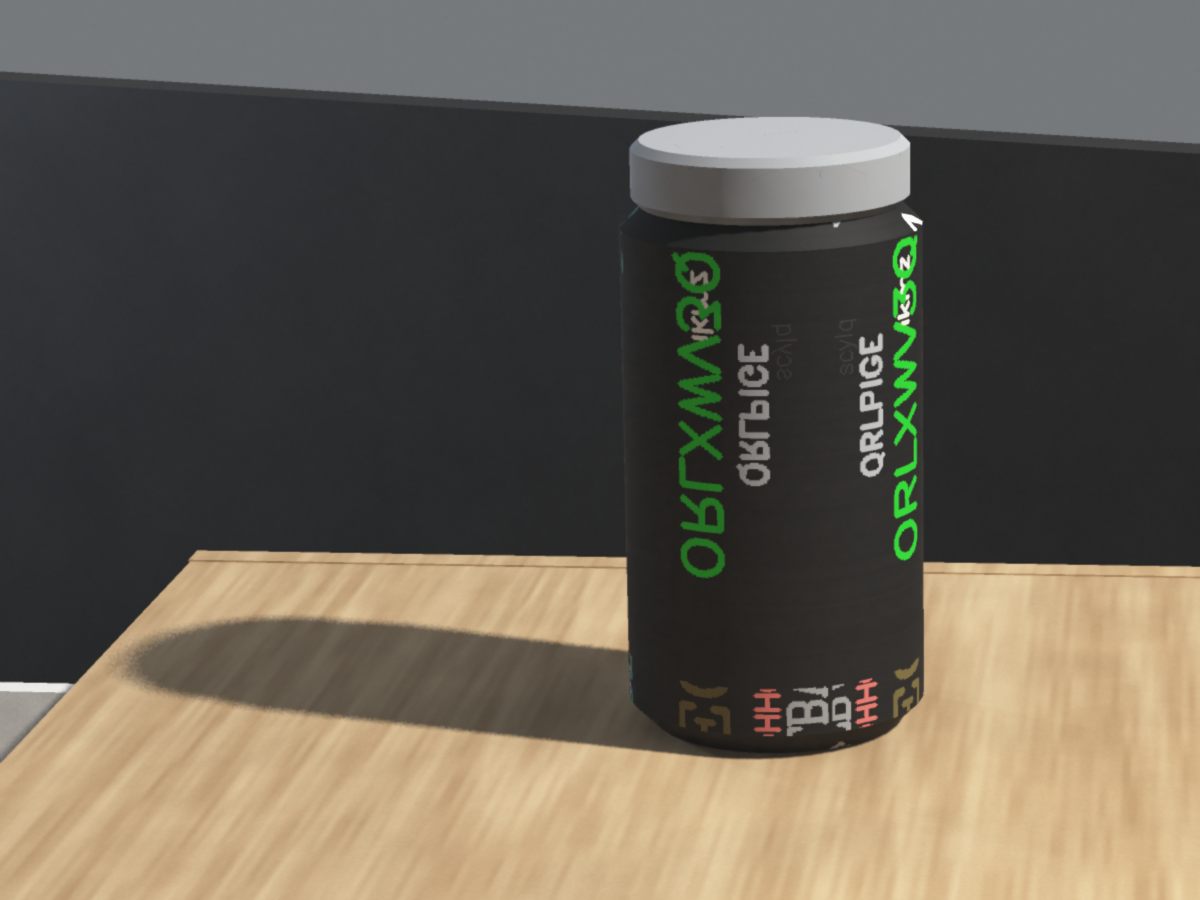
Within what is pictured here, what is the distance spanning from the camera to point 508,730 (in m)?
0.889

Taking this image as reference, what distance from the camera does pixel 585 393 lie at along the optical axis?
1.441 metres

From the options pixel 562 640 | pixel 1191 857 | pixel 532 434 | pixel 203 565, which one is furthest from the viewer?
pixel 532 434

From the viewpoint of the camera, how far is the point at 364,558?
1.039 meters

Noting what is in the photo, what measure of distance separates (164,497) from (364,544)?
9.7cm

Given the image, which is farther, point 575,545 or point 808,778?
point 575,545

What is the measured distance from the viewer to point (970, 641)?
3.118 feet

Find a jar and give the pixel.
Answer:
[773, 432]

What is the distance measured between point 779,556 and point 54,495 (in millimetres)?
777

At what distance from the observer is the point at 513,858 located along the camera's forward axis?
0.803m

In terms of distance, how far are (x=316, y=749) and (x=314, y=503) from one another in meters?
0.641

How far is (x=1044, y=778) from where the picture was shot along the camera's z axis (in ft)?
2.775

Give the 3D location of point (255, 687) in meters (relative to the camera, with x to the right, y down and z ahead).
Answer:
(-0.084, 0.058, 0.926)

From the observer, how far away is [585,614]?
982mm

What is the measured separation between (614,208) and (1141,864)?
0.660 m

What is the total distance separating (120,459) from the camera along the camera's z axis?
155.9 cm

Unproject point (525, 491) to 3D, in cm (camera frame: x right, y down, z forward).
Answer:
(-2.9, 1.6, 146.4)

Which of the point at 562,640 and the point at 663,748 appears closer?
the point at 663,748
